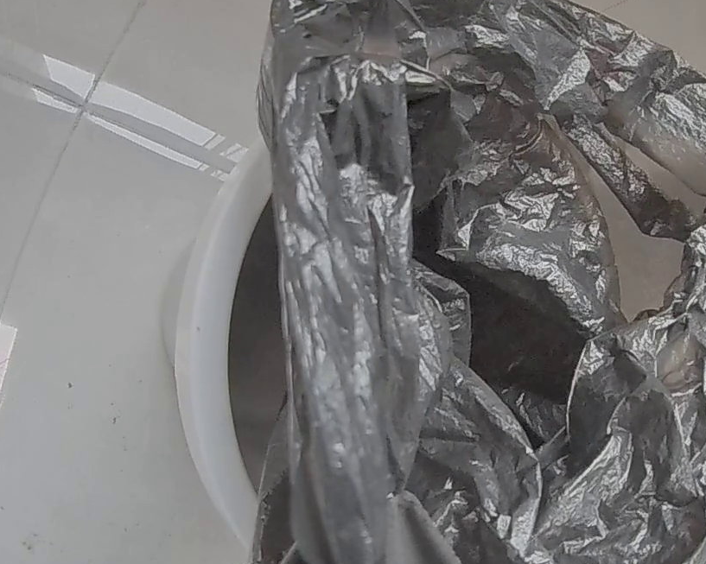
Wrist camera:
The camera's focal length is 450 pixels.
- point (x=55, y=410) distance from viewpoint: 0.293 metres
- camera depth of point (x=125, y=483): 0.317 metres
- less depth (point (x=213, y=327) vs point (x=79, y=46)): Point (x=213, y=327)
